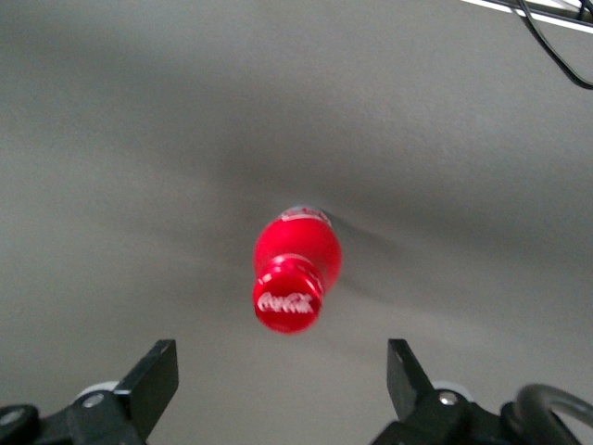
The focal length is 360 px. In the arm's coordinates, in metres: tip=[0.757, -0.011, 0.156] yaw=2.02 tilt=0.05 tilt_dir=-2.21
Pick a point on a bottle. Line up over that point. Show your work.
Bottle: pixel (296, 269)
Going straight down, the gripper lands at: (295, 266)
Error right in the picture ≈ 0.009 m
Error up in the picture ≈ 0.035 m
Picture right, in the arm's axes = (cos(yaw), sin(yaw)) = (cos(2.02), sin(2.02)) = (-0.434, 0.901)
Picture up, in the arm's axes = (-sin(yaw), cos(yaw)) = (-0.901, -0.434)
Move = error right * picture right + error up * picture up = 0.009 * (-0.434, 0.901) + 0.035 * (-0.901, -0.434) = (-0.035, -0.007) m
Goal = tip + move = (0.757, -0.011) + (-0.035, -0.007) = (0.722, -0.018) m
Length of the move = sqrt((-0.035)^2 + (-0.007)^2) = 0.036 m
Lined up already (within 0.02 m)? 0.036 >= 0.02, so no
